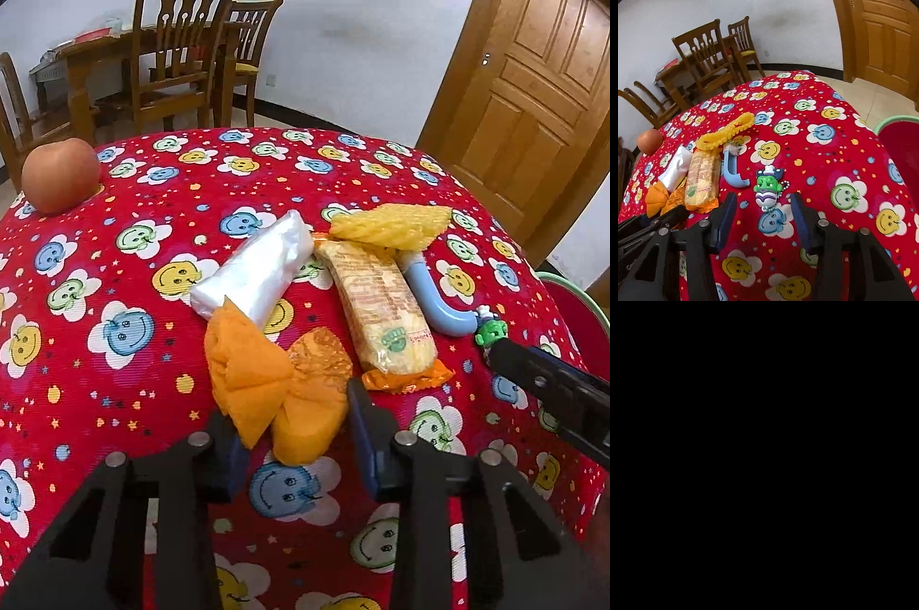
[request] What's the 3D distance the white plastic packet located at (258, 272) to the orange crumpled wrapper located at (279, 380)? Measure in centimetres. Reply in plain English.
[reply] The distance from the white plastic packet located at (258, 272) to the orange crumpled wrapper located at (279, 380) is 5.7 centimeters.
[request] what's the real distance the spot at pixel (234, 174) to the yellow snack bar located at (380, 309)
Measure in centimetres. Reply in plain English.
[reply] The Euclidean distance from the spot at pixel (234, 174) to the yellow snack bar located at (380, 309) measures 17.3 centimeters.
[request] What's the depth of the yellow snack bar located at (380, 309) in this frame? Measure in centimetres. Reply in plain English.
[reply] The yellow snack bar located at (380, 309) is at a depth of 13.5 centimeters.
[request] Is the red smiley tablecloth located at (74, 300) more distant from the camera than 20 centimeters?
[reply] No
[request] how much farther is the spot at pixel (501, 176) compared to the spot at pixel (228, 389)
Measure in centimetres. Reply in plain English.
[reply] Along the optical axis, the spot at pixel (501, 176) is offset behind the spot at pixel (228, 389) by 120.3 centimeters.
